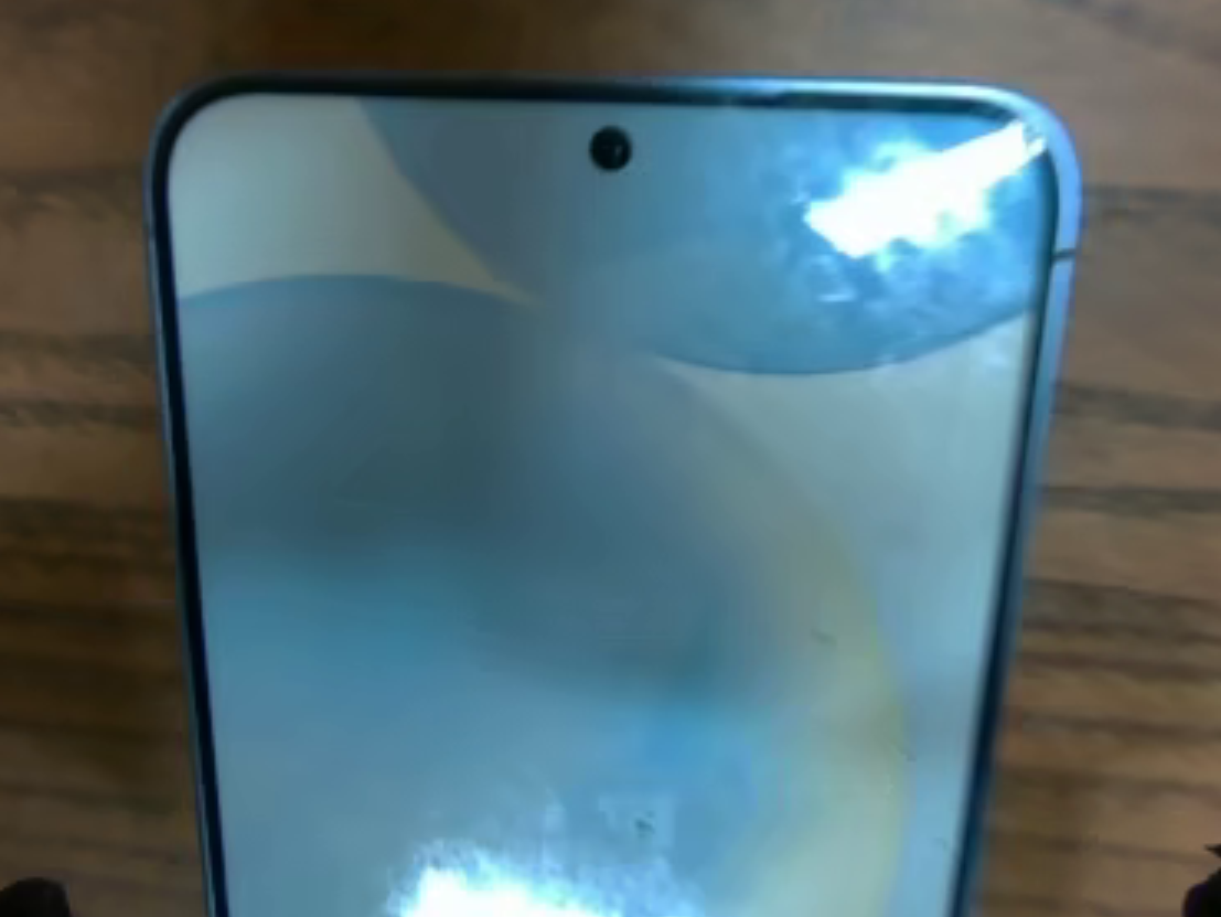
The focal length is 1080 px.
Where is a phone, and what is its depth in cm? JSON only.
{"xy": [610, 339], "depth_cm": 9.2}
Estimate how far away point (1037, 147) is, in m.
0.09
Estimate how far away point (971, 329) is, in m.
0.09
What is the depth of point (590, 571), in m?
0.10
